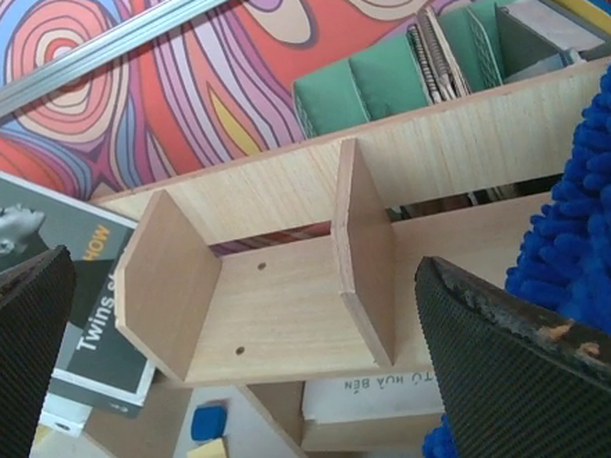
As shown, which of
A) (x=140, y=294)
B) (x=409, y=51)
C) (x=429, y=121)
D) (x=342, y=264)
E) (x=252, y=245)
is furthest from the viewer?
(x=409, y=51)

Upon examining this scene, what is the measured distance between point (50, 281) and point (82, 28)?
66.0cm

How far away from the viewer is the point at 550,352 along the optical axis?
0.298 feet

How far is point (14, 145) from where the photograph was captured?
78.0cm

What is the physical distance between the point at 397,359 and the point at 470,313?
302 millimetres

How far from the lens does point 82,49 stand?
0.659 metres

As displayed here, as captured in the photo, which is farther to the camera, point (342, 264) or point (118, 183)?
point (118, 183)

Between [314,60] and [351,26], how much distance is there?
0.066m

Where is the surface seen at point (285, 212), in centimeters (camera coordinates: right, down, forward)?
(-1.9, -1.6, 50.2)

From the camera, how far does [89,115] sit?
0.766 metres

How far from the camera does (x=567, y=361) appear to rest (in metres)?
0.087

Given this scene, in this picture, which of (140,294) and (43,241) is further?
(43,241)

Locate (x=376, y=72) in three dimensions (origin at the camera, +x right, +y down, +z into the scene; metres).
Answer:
(0.096, -0.213, 0.747)

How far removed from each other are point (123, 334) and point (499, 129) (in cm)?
32.8

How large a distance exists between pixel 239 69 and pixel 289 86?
7.6 centimetres

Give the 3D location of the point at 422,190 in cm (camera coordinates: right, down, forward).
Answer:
(9.5, -3.2, 46.3)

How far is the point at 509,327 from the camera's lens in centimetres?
10.4

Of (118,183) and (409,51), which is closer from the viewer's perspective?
(409,51)

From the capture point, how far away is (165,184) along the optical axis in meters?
0.501

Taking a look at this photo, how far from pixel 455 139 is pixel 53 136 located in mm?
611

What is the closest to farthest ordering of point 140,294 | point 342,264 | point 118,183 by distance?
point 342,264, point 140,294, point 118,183

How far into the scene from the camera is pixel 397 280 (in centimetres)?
46.1

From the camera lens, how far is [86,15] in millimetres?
670
